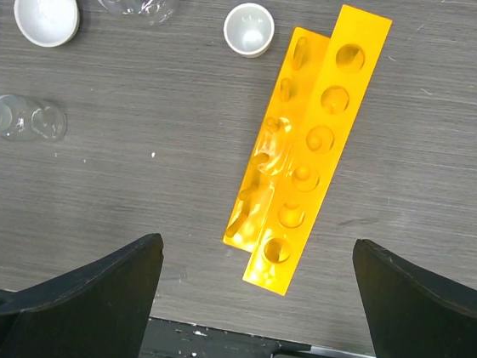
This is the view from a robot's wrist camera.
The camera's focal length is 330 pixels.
A card covers exactly one half of the image, left or right. Which half must it be if the small white round dish seen at column 48, row 23 is showing?
a. right b. left
Answer:
a
A vertical line starts at the photo's centre and slides sideways. To reach a side edge without ever crossing the small white round dish seen at column 48, row 23, which way should it slide, left or right?
a. right b. left
Answer:
a
